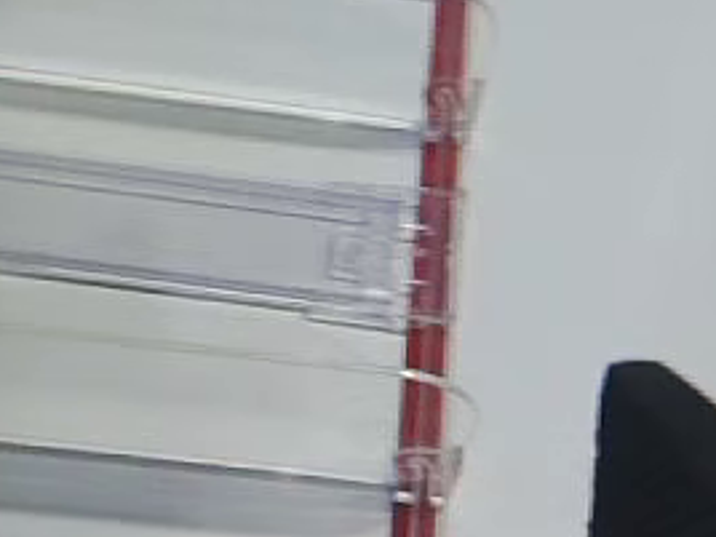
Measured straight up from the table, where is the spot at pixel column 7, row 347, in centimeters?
0.0 cm
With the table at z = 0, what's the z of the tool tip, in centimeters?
16.7 cm
